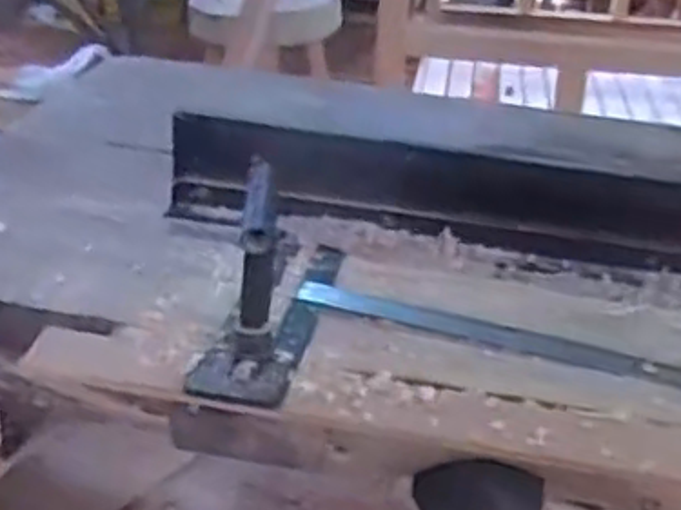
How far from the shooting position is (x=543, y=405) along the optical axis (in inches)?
25.70

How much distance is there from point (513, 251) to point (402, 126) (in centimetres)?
33.9

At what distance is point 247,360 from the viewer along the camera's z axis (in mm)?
665

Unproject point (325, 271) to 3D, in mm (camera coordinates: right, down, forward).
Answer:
(-11, 13, 791)

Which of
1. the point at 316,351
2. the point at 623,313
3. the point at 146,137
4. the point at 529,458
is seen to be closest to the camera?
the point at 529,458

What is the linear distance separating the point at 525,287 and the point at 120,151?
15.49 inches

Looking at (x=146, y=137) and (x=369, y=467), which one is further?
(x=146, y=137)

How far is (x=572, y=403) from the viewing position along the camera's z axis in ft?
2.154

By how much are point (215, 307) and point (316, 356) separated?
95mm

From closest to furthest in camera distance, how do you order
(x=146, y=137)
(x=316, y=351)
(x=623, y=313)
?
1. (x=316, y=351)
2. (x=623, y=313)
3. (x=146, y=137)

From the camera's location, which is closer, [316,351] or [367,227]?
[316,351]

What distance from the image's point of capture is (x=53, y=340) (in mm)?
680

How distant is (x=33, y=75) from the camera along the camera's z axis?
8.875 feet

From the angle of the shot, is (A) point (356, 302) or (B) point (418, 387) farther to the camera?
(A) point (356, 302)

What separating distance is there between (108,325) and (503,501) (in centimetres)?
29.3

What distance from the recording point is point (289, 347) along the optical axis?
68.5cm

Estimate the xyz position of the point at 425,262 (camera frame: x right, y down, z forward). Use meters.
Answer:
(0.068, 0.006, 0.807)

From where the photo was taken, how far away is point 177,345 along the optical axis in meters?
0.682

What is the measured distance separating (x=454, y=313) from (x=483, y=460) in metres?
0.145

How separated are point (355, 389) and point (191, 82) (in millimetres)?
510

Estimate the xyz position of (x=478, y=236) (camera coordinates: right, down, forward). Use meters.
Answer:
(0.114, -0.015, 0.831)

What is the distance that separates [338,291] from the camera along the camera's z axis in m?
0.762

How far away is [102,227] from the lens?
0.828m
